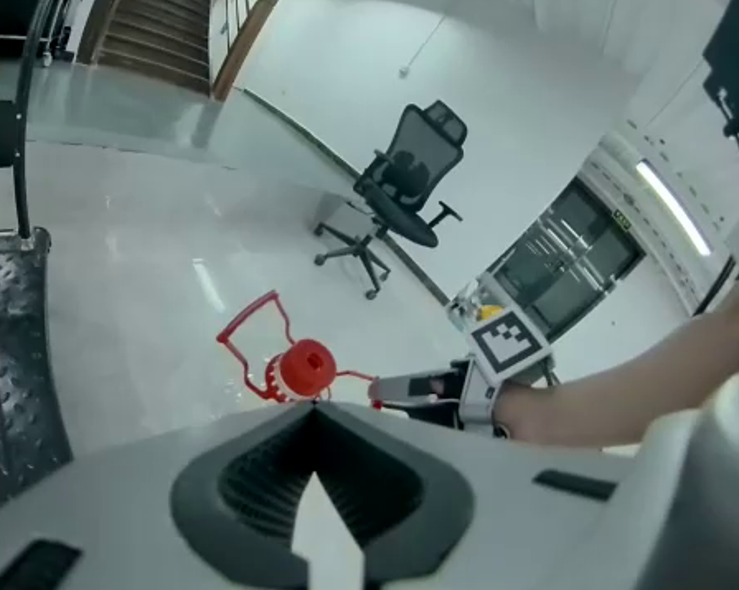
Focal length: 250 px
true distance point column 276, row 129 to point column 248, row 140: 1.11 meters
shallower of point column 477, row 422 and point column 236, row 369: Point column 477, row 422
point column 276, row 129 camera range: 2.24 meters
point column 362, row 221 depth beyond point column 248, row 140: 0.48 meters
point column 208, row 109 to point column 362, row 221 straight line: 1.59 meters
